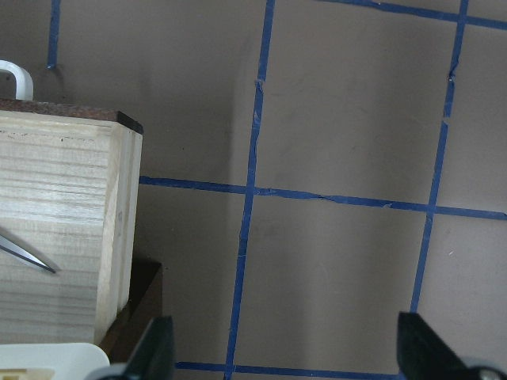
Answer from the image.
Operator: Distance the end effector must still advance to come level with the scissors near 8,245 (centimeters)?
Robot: 16.7
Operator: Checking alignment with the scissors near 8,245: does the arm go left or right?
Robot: left
